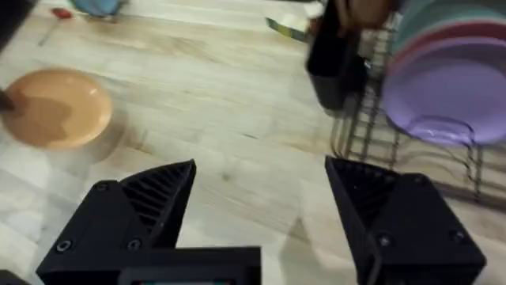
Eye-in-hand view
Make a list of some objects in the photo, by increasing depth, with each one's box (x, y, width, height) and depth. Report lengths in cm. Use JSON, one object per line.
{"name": "purple plate", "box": [383, 37, 123, 108], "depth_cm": 38.4}
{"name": "black wire dish rack", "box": [308, 2, 198, 210], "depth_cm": 41.6}
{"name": "black utensil holder", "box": [306, 1, 61, 110], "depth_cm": 49.4}
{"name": "red spoon", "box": [39, 8, 34, 38], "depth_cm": 80.4}

